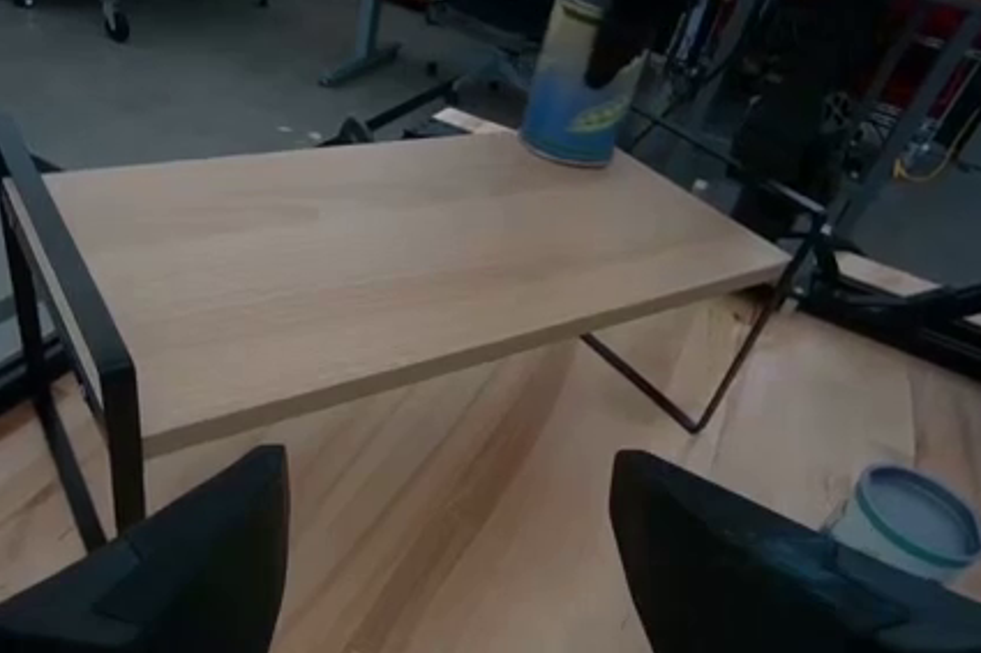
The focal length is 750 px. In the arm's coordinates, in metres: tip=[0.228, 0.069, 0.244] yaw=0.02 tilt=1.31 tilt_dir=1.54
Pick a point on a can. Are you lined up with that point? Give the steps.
Can: at (573, 111)
Where the gripper would land if it went straight down: below the image
Offset right in the image ≈ 0.112 m
Offset up in the image ≈ 0.401 m
Image right, in the arm's axes = (cos(yaw), sin(yaw)) = (cos(0.02), sin(0.02)) = (1.000, 0.020)
Image up, in the arm's axes = (-sin(yaw), cos(yaw)) = (-0.020, 1.000)
Move = offset right × image right + offset up × image up = 0.112 × (1.000, 0.020) + 0.401 × (-0.020, 1.000) = (0.104, 0.403) m
Goal = tip + move = (0.228, 0.069) + (0.104, 0.403) = (0.332, 0.472) m
Length of the move = √(0.104² + 0.403²) = 0.416 m
Lined up (within 0.02 m)? 0.416 ≥ 0.02, so no
